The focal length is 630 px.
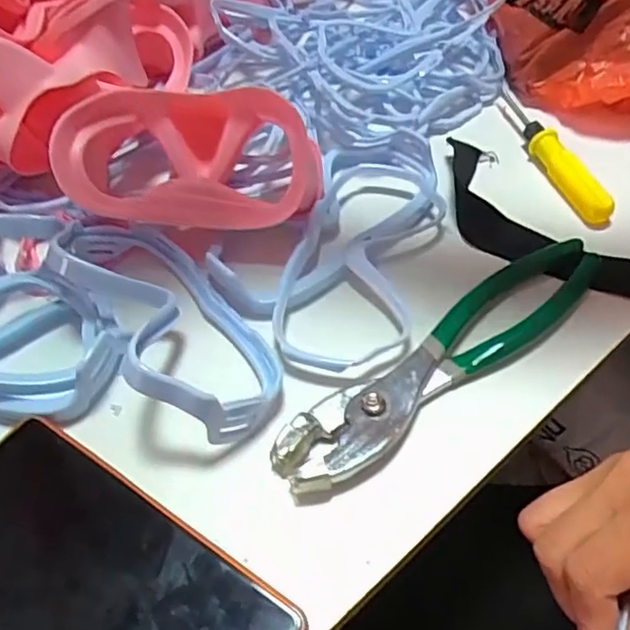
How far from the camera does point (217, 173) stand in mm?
388

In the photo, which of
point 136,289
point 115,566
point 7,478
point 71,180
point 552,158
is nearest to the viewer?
point 115,566

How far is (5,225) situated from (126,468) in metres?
0.151

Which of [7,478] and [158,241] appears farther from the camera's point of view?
[158,241]

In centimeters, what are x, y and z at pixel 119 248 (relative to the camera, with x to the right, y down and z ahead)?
(-11.5, -3.9, 37.2)

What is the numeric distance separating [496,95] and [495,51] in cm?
4.7

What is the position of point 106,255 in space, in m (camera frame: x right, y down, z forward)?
(-0.121, -0.035, 0.369)

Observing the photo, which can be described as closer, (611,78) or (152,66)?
(611,78)

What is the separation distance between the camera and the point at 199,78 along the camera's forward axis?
1.469 feet

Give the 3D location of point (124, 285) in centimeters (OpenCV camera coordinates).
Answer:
(-9.4, -1.5, 31.2)

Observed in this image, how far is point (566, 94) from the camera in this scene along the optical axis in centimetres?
41.8

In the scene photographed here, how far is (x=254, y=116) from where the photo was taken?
0.359 meters

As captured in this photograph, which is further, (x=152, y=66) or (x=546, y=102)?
(x=152, y=66)

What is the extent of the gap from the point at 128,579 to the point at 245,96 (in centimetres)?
25.0

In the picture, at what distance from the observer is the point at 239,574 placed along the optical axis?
248 mm

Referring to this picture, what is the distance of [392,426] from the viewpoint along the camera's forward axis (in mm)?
283

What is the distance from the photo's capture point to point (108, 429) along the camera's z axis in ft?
0.994

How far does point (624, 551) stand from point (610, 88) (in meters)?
0.291

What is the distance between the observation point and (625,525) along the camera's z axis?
0.743 feet

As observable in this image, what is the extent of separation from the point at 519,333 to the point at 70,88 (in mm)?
276

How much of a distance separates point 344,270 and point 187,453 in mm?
127

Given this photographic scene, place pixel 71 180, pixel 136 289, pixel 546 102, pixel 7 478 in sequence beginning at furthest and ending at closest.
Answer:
pixel 546 102 > pixel 71 180 > pixel 136 289 > pixel 7 478

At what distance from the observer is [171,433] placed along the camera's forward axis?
0.297m
